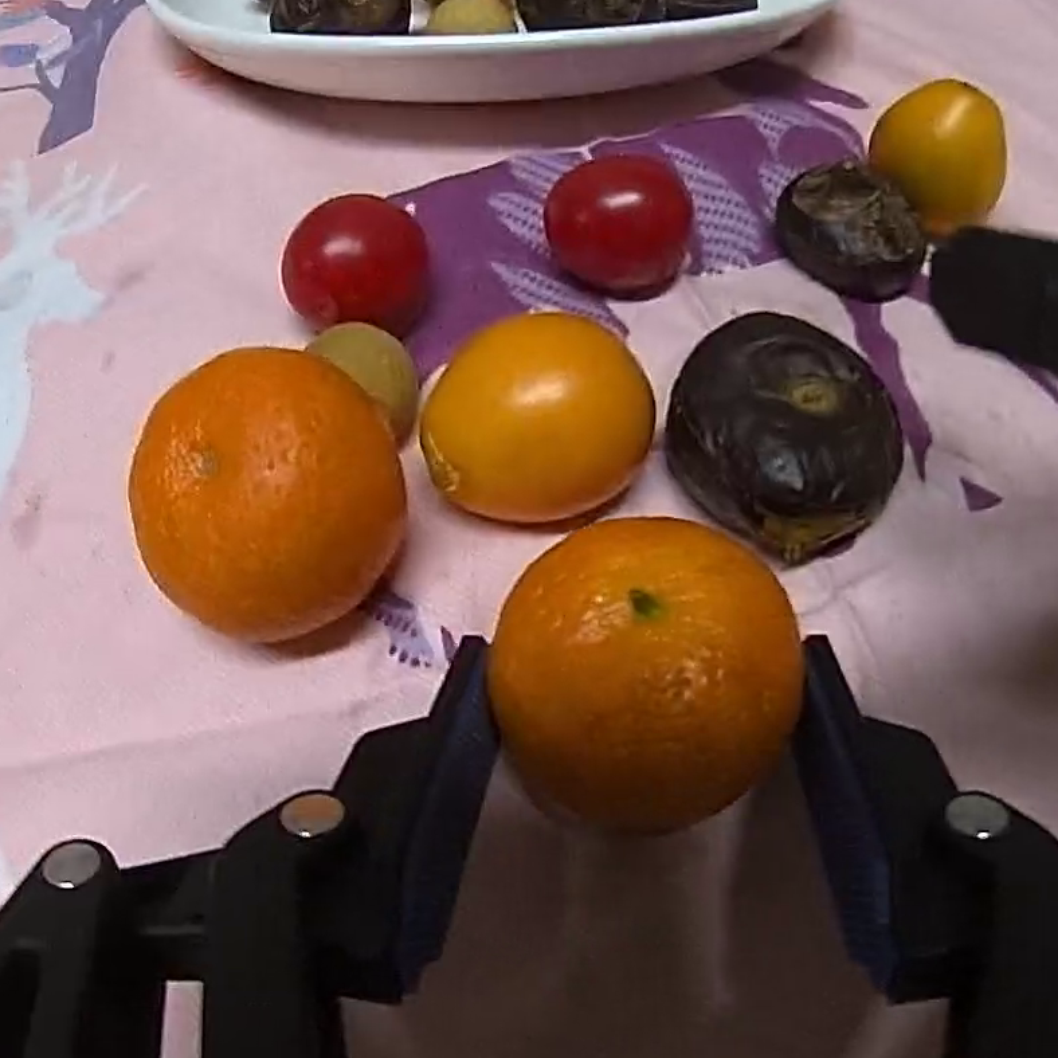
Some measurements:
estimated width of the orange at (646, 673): 4 cm
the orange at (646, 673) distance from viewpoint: 10 cm
